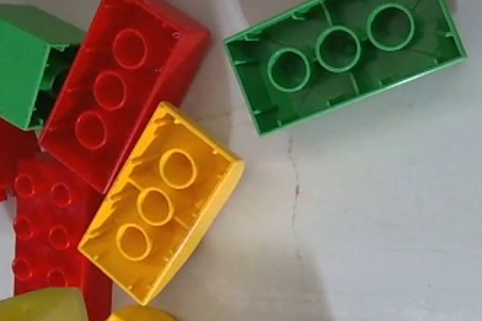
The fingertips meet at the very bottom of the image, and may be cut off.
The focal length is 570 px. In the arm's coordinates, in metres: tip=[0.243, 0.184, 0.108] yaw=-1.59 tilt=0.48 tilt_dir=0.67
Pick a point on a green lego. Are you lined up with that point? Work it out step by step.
Green lego: at (12, 55)
Spot straight below the gripper: (384, 188)
Offset right in the picture ~ -0.118 m
Offset up in the picture ~ 0.042 m
Picture right, in the arm's axes = (cos(yaw), sin(yaw)) = (cos(-1.59), sin(-1.59)) = (-0.019, -1.000)
Picture up, in the arm's axes = (-sin(yaw), cos(yaw)) = (1.000, -0.019)
Move = offset right * picture right + offset up * picture up = -0.118 * (-0.019, -1.000) + 0.042 * (1.000, -0.019) = (0.044, 0.117) m
Target = tip + move = (0.243, 0.184) + (0.044, 0.117) = (0.287, 0.301) m
Distance to move = sqrt(0.044**2 + 0.117**2) = 0.125 m
Lined up (within 0.02 m)? 0.125 >= 0.02, so no
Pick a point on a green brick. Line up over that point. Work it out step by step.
Green brick: at (379, 32)
Spot straight below the gripper: (384, 188)
Offset right in the picture ~ 0.001 m
Offset up in the picture ~ 0.050 m
Picture right, in the arm's axes = (cos(yaw), sin(yaw)) = (cos(-1.59), sin(-1.59)) = (-0.019, -1.000)
Picture up, in the arm's axes = (-sin(yaw), cos(yaw)) = (1.000, -0.019)
Move = offset right * picture right + offset up * picture up = 0.001 * (-0.019, -1.000) + 0.050 * (1.000, -0.019) = (0.050, -0.002) m
Target = tip + move = (0.243, 0.184) + (0.050, -0.002) = (0.293, 0.182) m
Distance to move = sqrt(0.050**2 + (-0.002)**2) = 0.050 m
Already lined up (within 0.02 m)? 0.050 >= 0.02, so no
